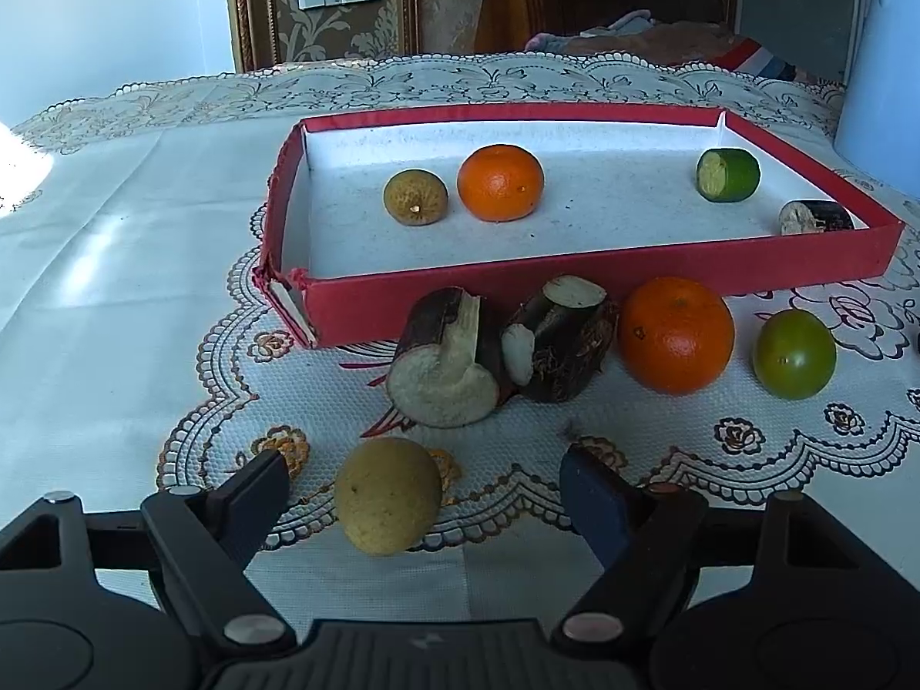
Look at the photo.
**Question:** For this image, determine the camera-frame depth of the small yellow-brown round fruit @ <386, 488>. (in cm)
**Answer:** Seen from the camera, the small yellow-brown round fruit @ <386, 488> lies at a depth of 13.8 centimetres.

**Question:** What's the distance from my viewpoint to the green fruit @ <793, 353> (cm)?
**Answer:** In this image, the depth of the green fruit @ <793, 353> is roughly 17.3 centimetres.

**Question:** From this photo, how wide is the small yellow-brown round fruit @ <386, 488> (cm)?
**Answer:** From the image, the width of the small yellow-brown round fruit @ <386, 488> is estimated at 2.8 centimetres.

